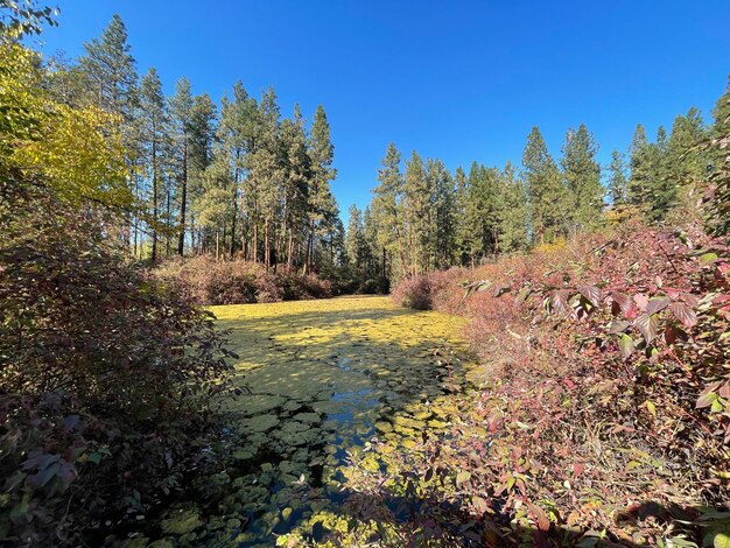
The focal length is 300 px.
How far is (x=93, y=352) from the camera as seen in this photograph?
227 centimetres

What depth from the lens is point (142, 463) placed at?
241 centimetres

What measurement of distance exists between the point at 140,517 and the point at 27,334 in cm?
166

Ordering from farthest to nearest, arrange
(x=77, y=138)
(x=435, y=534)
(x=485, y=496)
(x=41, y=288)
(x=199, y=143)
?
(x=199, y=143)
(x=77, y=138)
(x=41, y=288)
(x=485, y=496)
(x=435, y=534)

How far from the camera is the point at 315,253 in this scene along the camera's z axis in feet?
127

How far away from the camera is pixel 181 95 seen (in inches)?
953

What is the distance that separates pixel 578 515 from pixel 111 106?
1125 inches

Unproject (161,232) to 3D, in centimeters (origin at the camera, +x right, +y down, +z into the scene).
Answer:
(-420, -86, 624)

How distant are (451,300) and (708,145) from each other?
40.3 ft

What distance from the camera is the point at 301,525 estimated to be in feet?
7.91

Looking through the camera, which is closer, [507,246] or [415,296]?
[415,296]

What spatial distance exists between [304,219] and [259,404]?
2469 centimetres

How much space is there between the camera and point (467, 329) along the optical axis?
26.5 ft

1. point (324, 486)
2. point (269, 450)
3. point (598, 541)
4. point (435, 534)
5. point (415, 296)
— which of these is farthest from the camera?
point (415, 296)

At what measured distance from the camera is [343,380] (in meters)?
5.62

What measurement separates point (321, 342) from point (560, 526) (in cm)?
744

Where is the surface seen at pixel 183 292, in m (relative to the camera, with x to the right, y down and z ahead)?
(-2.21, 0.22, 3.69)

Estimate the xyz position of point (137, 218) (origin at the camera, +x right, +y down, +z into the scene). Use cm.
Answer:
(-447, -109, 593)

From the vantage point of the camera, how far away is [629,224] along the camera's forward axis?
4.35 m

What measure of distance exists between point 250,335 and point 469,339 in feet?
20.6

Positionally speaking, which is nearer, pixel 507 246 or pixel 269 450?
pixel 269 450

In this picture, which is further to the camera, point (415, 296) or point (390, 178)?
point (390, 178)

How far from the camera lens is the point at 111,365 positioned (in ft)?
7.94
